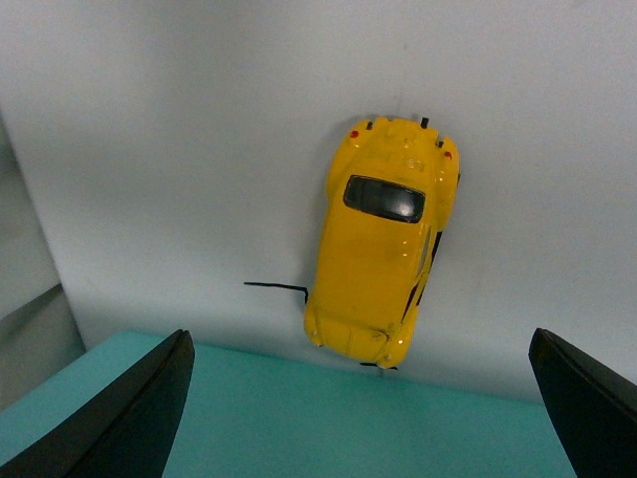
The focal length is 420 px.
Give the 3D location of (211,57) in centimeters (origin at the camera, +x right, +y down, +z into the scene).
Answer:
(-4.3, -7.3, 16.8)

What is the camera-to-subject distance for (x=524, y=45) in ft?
0.451

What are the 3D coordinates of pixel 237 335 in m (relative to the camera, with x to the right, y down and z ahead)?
(-0.045, 0.054, 0.231)

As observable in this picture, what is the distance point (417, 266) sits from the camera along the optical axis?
0.142m

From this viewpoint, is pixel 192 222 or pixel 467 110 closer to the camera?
pixel 467 110

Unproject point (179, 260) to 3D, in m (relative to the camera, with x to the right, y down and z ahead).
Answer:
(-0.073, 0.011, 0.219)

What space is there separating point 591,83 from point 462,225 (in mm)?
64

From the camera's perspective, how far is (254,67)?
16.5cm

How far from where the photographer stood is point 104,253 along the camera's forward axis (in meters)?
0.233

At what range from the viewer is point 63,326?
268mm

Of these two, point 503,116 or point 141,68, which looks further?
point 141,68

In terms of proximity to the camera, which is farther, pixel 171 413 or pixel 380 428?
pixel 380 428

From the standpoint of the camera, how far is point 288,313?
0.213 m

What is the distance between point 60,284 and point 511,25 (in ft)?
0.906

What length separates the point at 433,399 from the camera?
0.643 feet

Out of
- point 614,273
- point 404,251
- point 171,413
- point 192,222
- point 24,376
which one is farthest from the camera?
point 24,376

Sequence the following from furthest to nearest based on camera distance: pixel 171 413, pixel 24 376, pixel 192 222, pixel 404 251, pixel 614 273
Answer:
pixel 24 376 → pixel 192 222 → pixel 614 273 → pixel 404 251 → pixel 171 413

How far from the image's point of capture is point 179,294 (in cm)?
22.9

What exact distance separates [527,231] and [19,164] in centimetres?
25.2

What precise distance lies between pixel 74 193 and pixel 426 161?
7.18 inches

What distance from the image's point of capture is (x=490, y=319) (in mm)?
183

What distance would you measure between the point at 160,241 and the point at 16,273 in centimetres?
8.5

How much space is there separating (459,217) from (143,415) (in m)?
0.134
